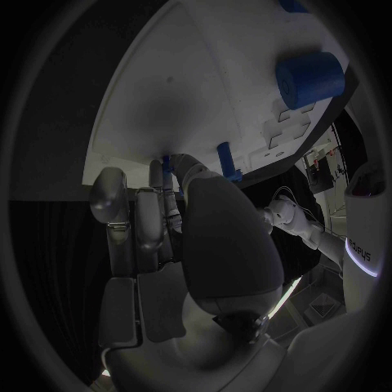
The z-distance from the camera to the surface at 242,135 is 13.9 cm.
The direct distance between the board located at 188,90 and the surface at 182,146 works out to 5.6 cm.
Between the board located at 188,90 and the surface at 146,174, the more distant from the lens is the surface at 146,174.
